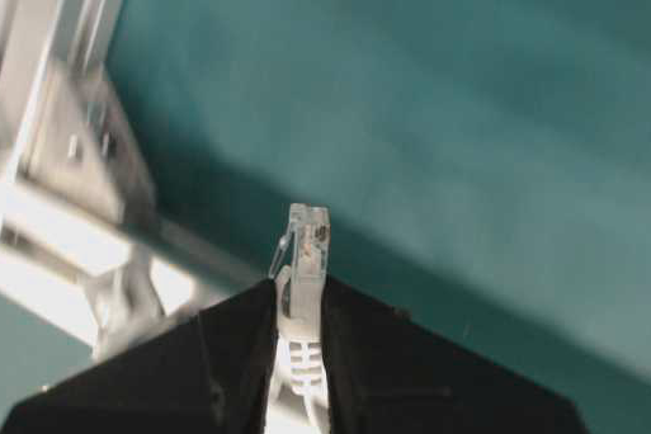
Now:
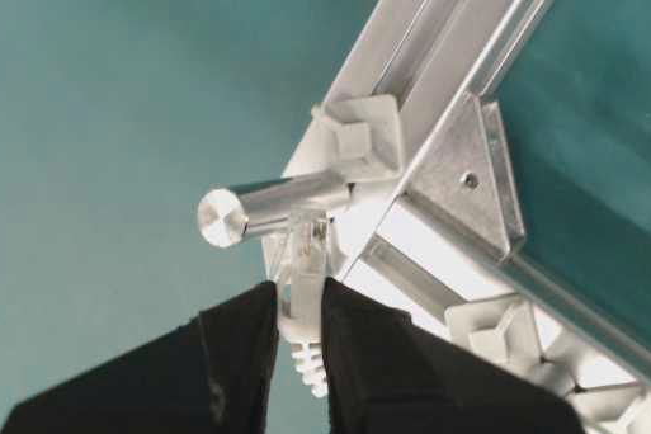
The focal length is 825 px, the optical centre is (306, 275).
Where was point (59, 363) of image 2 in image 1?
out of view
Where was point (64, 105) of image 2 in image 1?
out of view
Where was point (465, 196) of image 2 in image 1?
[75, 173]
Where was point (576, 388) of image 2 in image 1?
hidden
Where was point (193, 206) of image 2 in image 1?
out of view
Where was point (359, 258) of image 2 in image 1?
out of view
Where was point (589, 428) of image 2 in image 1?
hidden
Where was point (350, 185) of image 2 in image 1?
out of view
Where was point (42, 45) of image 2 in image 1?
out of view
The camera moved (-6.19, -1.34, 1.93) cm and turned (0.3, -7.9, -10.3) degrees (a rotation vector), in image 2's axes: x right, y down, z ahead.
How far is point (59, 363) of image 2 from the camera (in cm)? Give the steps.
In image 1: out of view, so can't triangulate
Estimated depth ≈ 31.0 cm
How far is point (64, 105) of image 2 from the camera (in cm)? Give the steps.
In image 1: out of view, so can't triangulate
Estimated depth ≈ 29.0 cm
